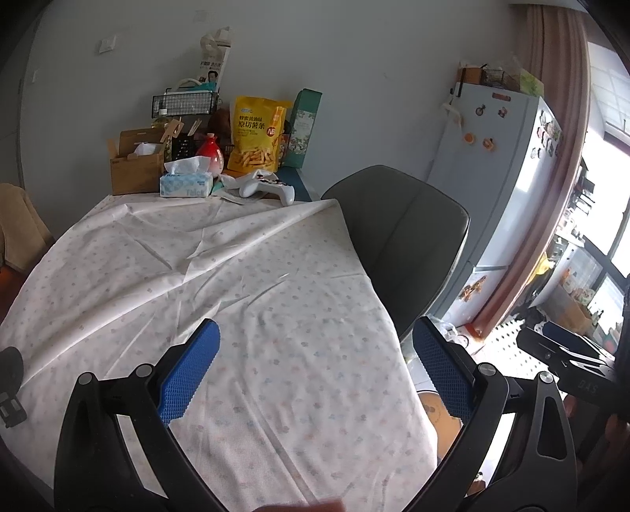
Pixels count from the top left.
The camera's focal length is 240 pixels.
Which one is more in the foreground, point (268, 61) or point (129, 288)?
Answer: point (129, 288)
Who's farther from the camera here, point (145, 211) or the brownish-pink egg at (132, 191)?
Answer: No brownish-pink egg in view
Point (391, 144) is how far from the camera (inches)? Digits only.
Answer: 42.7
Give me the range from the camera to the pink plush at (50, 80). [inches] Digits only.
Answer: Not visible
At what distance from the camera does the tablecloth at (221, 282) appear (inches)? Digits only.
Answer: 14.0
